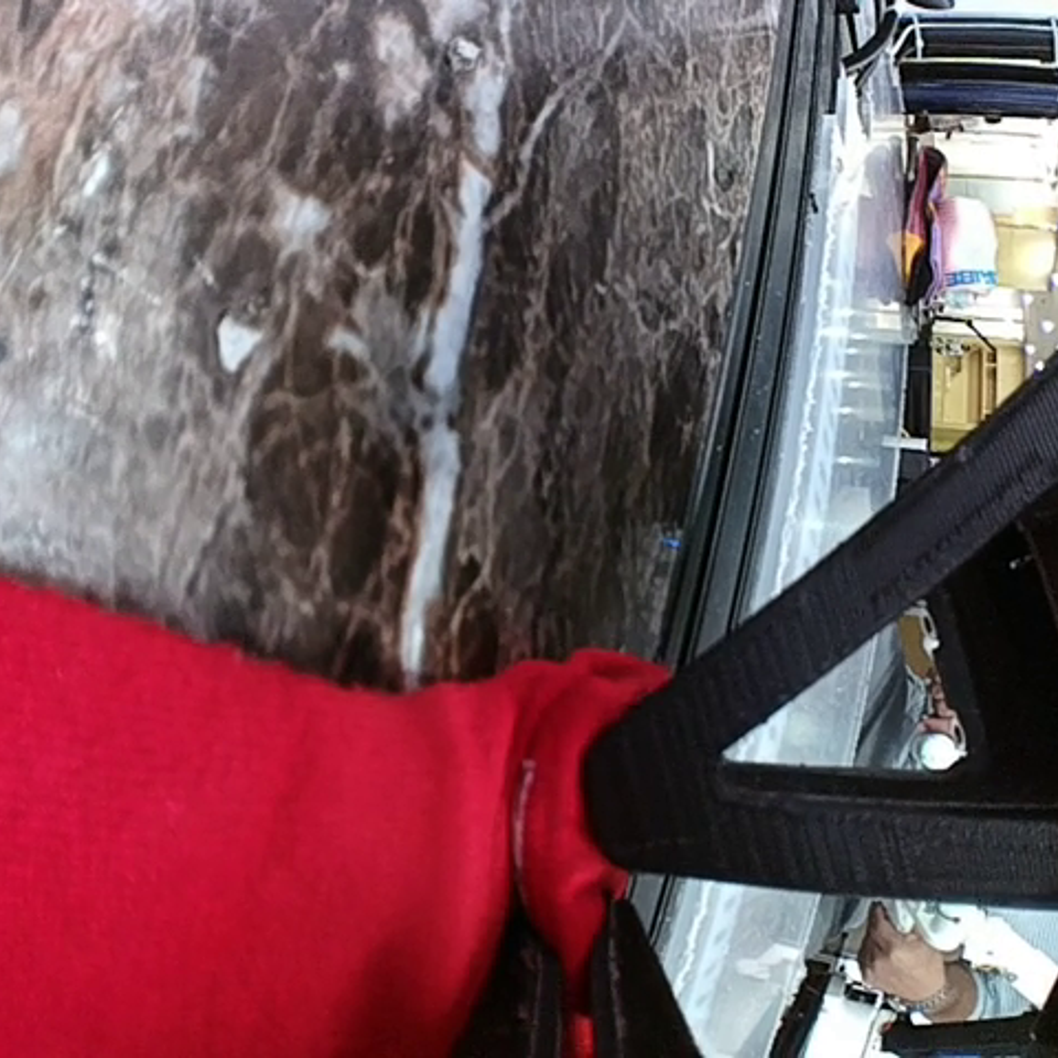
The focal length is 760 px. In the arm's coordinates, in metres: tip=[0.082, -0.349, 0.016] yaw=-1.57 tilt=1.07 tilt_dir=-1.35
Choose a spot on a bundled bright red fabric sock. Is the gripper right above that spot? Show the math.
Bundled bright red fabric sock: pixel (157, 843)
Spot straight below the gripper: (518, 907)
Offset right in the image ≈ -0.048 m
Offset up in the image ≈ 0.042 m
Image right, in the arm's axes = (cos(yaw), sin(yaw)) = (cos(-1.57), sin(-1.57)) = (0.001, -1.000)
Image up, in the arm's axes = (-sin(yaw), cos(yaw)) = (1.000, 0.001)
Move = offset right × image right + offset up × image up = -0.048 × (0.001, -1.000) + 0.042 × (1.000, 0.001) = (0.042, 0.048) m
New position = tip + move = (0.082, -0.349) + (0.042, 0.048) = (0.124, -0.301) m
Length of the move = √(0.042² + 0.048²) = 0.064 m
Lined up (within 0.02 m)? 0.064 ≥ 0.02, so no
